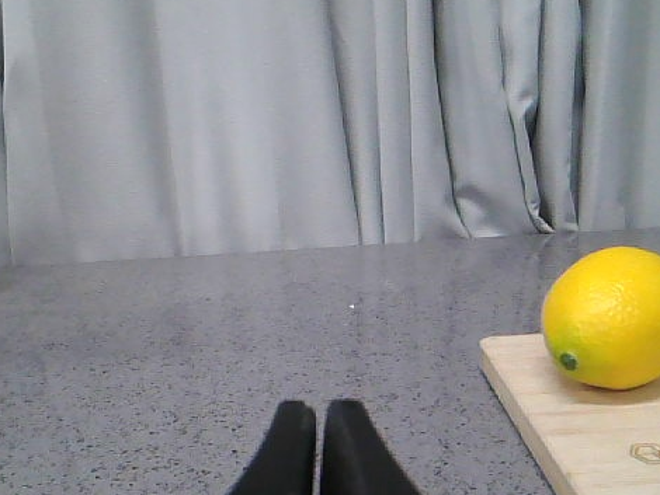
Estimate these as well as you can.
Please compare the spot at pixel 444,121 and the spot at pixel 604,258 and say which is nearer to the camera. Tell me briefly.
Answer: The spot at pixel 604,258.
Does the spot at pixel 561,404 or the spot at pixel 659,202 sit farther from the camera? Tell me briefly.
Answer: The spot at pixel 659,202 is the farther one.
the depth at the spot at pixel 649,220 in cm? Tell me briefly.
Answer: Its depth is about 76.7 cm.
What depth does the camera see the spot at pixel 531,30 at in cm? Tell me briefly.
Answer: The spot at pixel 531,30 sits about 68.1 cm away.
